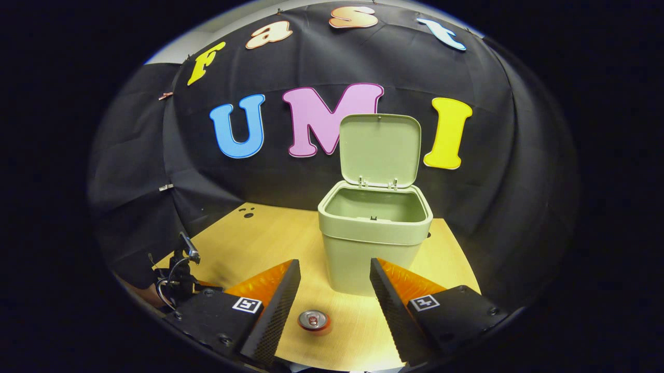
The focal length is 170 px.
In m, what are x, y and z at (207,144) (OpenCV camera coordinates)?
(-0.639, -0.274, 0.638)

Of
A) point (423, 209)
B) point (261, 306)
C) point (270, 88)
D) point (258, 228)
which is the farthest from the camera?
point (258, 228)

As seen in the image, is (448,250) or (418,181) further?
(418,181)

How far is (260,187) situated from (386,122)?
0.66 metres

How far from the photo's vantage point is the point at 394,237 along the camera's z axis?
0.23 metres

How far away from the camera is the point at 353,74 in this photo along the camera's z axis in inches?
15.87

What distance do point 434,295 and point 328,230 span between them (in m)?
0.21

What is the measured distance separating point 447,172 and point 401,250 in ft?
1.50

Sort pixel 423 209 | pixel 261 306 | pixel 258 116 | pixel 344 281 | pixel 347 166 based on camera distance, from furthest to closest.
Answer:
pixel 258 116, pixel 347 166, pixel 344 281, pixel 423 209, pixel 261 306

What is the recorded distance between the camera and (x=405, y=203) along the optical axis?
1.274ft

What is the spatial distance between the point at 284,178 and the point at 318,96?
1.347 ft

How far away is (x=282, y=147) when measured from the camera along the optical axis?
0.60 meters

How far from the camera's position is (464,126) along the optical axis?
1.268 ft

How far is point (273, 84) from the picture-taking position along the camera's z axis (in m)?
0.46

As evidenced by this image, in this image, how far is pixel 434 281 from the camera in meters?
0.33

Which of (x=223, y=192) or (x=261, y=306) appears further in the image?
(x=223, y=192)

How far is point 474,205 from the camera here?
1.751ft

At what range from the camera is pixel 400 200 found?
393mm

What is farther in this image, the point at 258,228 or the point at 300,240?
the point at 258,228

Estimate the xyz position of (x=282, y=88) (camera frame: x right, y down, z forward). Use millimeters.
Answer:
(-176, -418, 466)

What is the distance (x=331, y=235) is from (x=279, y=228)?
46.6cm

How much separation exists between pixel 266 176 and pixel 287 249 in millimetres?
382

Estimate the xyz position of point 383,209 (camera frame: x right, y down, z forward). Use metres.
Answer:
(0.136, 0.052, 0.428)
